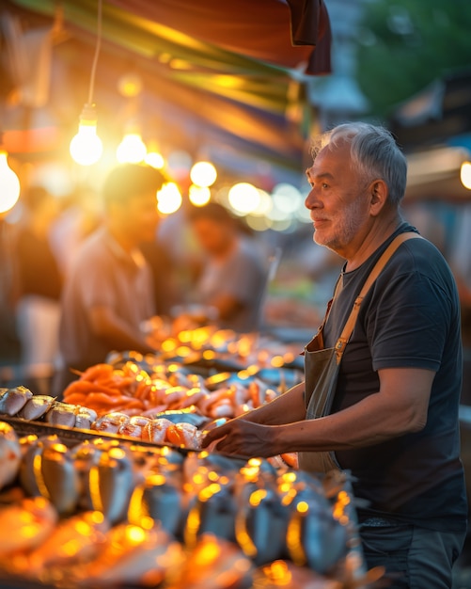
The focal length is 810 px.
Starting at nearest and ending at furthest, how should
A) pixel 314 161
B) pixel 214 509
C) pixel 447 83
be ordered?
pixel 214 509 → pixel 314 161 → pixel 447 83

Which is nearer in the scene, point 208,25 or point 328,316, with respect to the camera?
point 328,316

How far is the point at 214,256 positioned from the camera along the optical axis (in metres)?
8.82

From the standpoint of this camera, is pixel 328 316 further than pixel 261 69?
No

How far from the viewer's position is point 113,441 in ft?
8.21

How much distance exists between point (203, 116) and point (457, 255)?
4.02 m

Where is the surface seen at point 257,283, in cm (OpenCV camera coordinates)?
(22, -11, 816)

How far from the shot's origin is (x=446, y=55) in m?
18.7

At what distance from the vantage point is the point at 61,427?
8.54 ft

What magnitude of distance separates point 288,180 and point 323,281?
3732mm

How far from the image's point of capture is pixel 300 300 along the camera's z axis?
43.0 feet

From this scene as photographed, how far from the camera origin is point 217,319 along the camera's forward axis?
832 centimetres

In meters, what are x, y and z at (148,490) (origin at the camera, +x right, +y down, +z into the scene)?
(-0.22, 0.50, 2.08)

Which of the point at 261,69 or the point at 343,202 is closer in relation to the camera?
the point at 343,202

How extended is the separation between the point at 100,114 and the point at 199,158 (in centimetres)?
164

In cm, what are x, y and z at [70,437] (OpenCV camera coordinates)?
(-53, 46, 260)

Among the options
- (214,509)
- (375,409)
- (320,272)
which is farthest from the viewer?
(320,272)

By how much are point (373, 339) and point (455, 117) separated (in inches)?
256

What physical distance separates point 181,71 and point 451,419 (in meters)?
4.87

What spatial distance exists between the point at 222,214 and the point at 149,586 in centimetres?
678

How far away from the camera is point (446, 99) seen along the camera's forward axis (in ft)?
28.2

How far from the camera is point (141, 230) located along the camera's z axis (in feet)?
19.4

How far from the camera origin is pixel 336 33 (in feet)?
101
